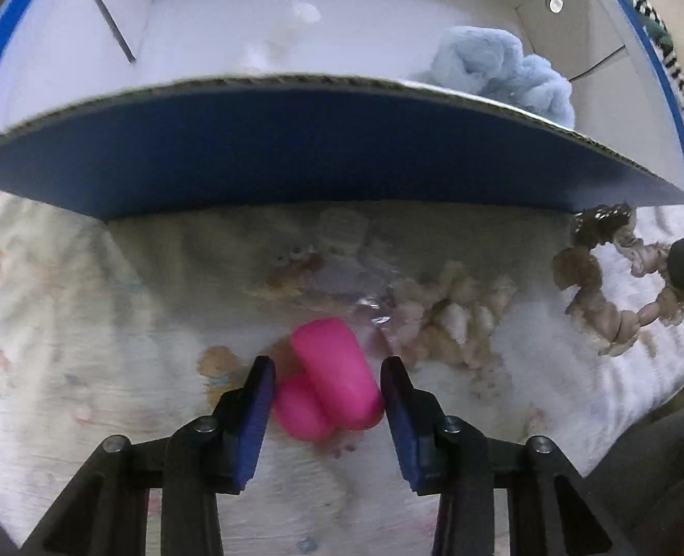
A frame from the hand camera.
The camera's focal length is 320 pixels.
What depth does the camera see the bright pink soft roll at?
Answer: 10.0 centimeters.
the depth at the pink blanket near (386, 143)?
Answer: There isn't a pink blanket in this view.
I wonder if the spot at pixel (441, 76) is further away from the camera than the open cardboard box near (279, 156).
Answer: Yes.
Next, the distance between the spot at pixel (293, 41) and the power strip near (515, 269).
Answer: This image doesn't seem to have a power strip in it.
